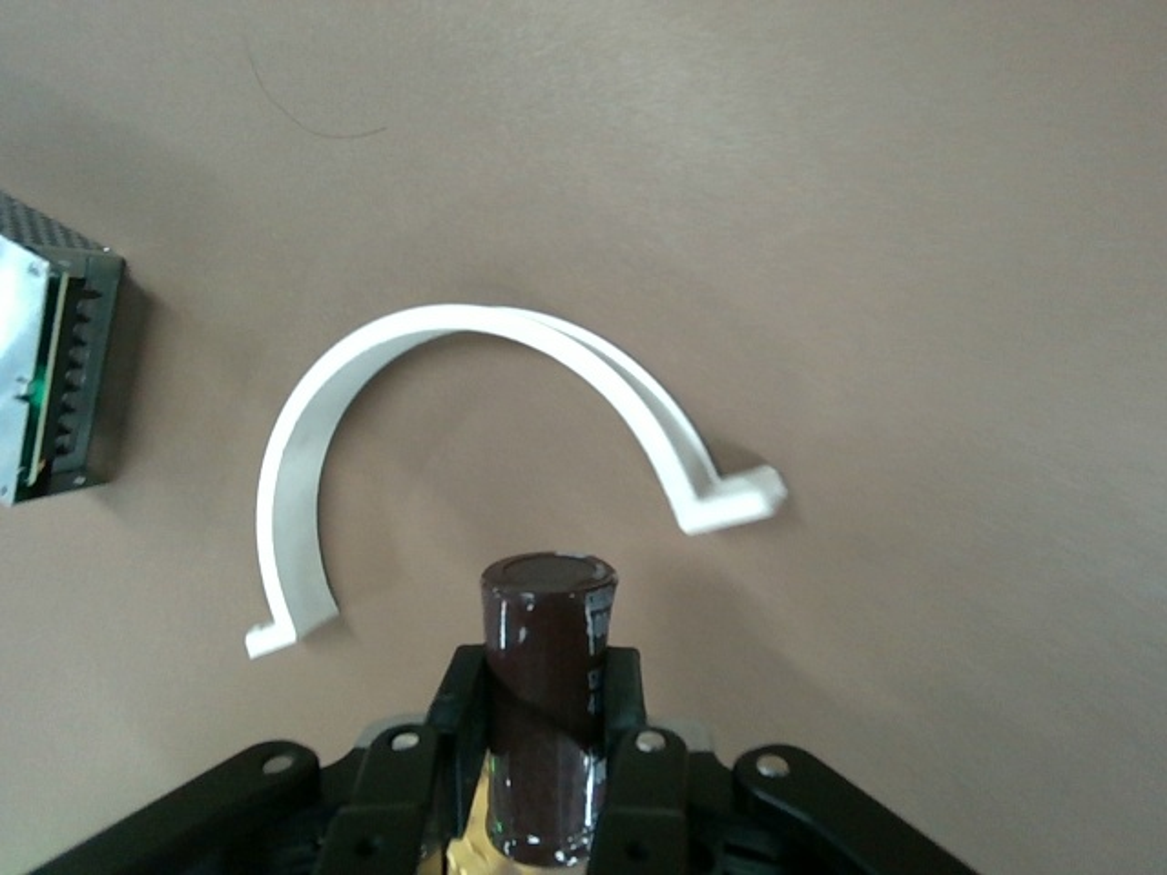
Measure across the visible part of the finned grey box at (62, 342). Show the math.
Physical size ≈ 10.5 cm
Edge pixels: (62, 226), (62, 491)
Apparent size = 491 − 226 = 265 px
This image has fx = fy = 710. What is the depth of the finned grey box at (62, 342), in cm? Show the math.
Depth = focal length × physical size ÷ apparent size = 710 × 10.5 ÷ 265 = 28.1 cm
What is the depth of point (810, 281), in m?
0.198
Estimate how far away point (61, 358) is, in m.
0.259
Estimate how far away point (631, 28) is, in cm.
20.2
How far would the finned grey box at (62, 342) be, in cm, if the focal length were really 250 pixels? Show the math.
Depth = focal length × physical size ÷ apparent size = 250 × 10.5 ÷ 265 = 9.9 cm
